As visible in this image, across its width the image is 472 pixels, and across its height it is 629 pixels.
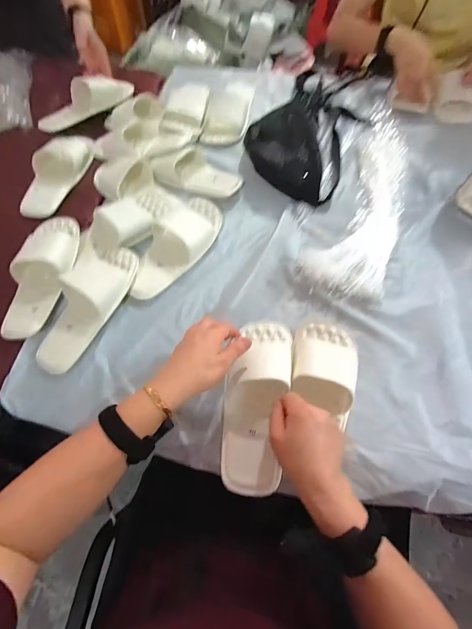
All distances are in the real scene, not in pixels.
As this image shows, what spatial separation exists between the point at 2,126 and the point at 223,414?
841mm

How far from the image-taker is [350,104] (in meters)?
0.77

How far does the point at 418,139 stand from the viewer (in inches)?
29.14

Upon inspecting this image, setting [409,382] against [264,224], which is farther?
[264,224]

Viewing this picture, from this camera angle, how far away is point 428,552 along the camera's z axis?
94.9 cm

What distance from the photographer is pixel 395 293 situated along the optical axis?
0.55m

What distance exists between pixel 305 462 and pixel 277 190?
518mm

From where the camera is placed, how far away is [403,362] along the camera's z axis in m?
0.50

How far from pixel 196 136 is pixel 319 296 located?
481 millimetres

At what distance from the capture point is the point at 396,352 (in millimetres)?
508

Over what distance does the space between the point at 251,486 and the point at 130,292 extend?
13.79 inches

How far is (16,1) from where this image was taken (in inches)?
35.06

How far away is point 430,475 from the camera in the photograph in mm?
409

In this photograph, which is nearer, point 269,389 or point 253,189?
point 269,389

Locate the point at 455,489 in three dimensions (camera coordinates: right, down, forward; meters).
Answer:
(0.281, 0.224, 0.410)

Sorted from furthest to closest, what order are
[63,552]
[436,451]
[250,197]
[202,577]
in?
[63,552] → [250,197] → [202,577] → [436,451]

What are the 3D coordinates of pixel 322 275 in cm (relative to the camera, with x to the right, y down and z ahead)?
(14.7, -6.5, 54.4)

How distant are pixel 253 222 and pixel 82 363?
1.290 ft

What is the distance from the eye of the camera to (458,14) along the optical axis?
2.635 ft

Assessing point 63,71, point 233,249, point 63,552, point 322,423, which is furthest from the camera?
point 63,552

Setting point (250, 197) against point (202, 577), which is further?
point (250, 197)

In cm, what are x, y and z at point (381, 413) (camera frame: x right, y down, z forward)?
(20.9, 14.2, 46.0)

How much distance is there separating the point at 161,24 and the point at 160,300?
1.20 metres
